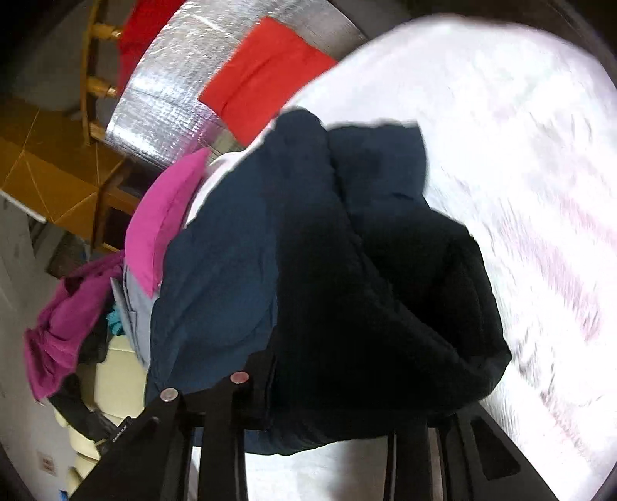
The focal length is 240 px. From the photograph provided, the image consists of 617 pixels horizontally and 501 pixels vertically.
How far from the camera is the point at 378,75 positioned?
0.233 m

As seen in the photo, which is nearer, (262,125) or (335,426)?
(335,426)

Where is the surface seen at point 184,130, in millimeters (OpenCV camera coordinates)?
(-518, -572, 735)

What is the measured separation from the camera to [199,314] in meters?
0.220

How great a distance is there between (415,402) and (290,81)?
2.349 feet

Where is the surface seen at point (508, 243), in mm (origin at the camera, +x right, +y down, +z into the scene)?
(99, -14, 90)

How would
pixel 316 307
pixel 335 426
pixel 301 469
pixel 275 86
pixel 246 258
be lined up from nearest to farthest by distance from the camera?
pixel 335 426, pixel 316 307, pixel 301 469, pixel 246 258, pixel 275 86

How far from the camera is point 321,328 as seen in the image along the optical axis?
0.089 metres

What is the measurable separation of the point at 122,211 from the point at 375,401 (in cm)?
110.9

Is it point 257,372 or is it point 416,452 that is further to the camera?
point 257,372

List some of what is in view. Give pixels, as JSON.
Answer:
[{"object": "orange-brown cabinet", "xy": [50, 173]}]

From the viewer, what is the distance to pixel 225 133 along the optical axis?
0.798 metres

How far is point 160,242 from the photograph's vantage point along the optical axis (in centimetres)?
49.4

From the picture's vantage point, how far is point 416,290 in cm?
10.8

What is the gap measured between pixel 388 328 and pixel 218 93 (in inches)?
34.80

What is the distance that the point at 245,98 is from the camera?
56.2 cm

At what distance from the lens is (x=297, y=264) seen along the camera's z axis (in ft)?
0.365

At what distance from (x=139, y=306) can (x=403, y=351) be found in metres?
0.826
